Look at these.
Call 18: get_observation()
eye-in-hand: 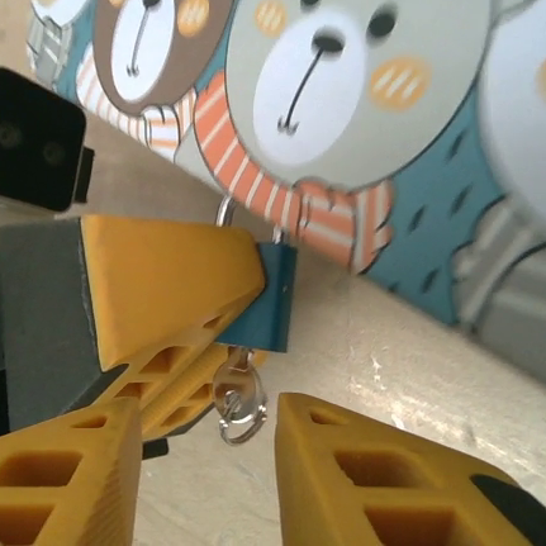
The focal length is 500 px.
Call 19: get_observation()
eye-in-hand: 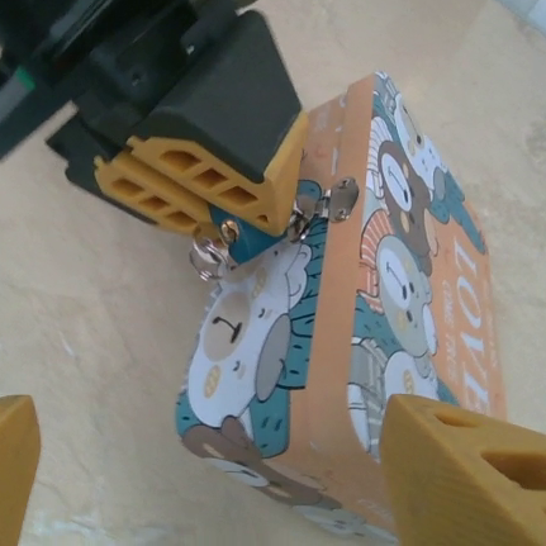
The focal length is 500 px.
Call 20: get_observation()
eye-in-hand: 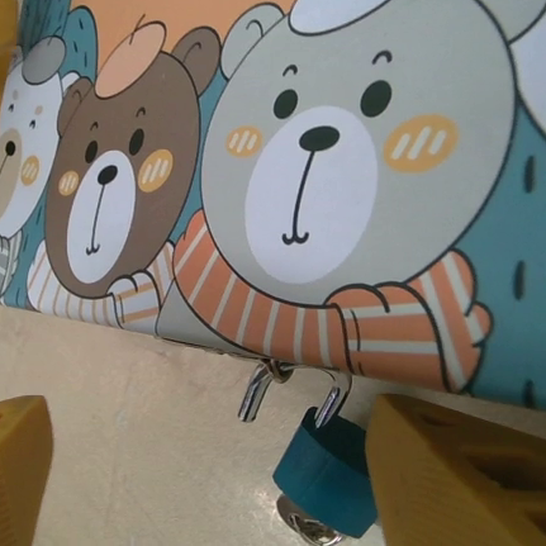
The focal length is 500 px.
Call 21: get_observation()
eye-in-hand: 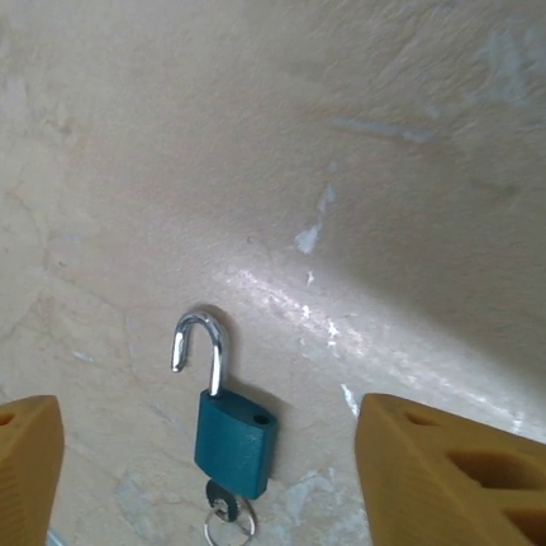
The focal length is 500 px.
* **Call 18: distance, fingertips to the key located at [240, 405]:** 3 centimetres
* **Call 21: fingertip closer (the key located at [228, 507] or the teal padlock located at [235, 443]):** the teal padlock
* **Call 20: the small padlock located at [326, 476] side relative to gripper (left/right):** right
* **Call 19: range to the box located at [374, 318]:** 15 centimetres
